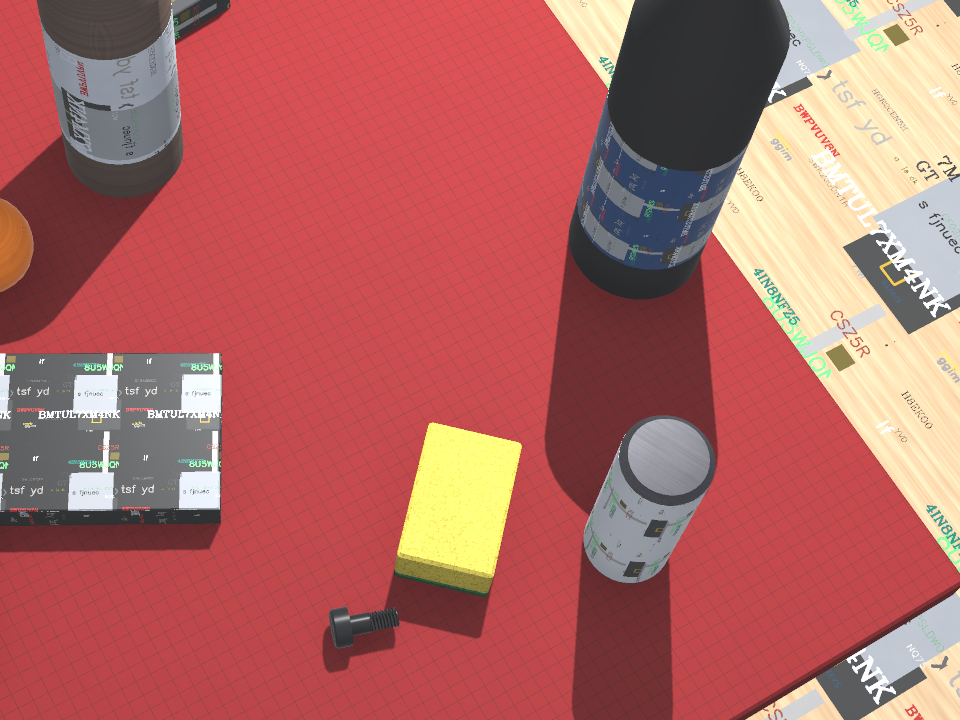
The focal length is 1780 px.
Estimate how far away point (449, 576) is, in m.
1.04
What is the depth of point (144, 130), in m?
1.09
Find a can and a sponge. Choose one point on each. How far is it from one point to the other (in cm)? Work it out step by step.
Can: at (648, 498), depth ~ 95.5 cm
Sponge: at (457, 510), depth ~ 104.2 cm
Difference in the image plane ~ 10.4 cm
Depth difference = 104.2 - 95.5 = 8.7 cm
Total distance = sqrt(difference in the image plane**2 + depth difference**2) = sqrt(10.4**2 + 8.7**2) = 13.6 cm
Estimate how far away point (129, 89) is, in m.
1.05
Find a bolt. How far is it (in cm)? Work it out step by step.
Location: (359, 624)
Opposite edges: (331, 629), (397, 616)
Span in pixels = sqrt((397 - 331)**2 + (629 - 616)**2) = 67 px
Actual span ~ 3.9 cm
Depth = focal length * actual span / span in pixels = 1780 * 3.9 / 67 = 103.6 cm
